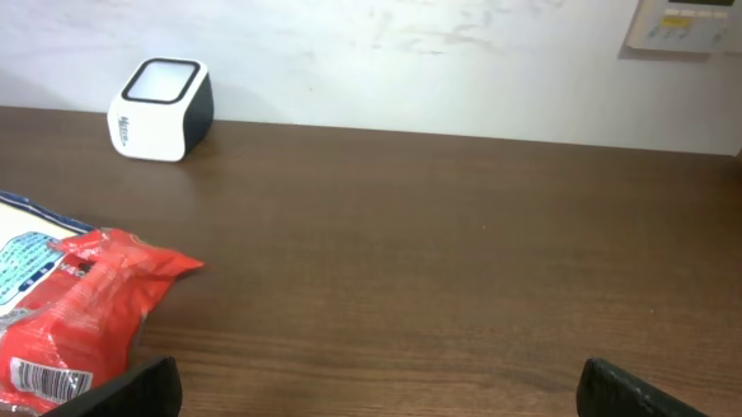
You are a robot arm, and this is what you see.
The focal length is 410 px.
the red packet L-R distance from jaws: left by 17.6 centimeters
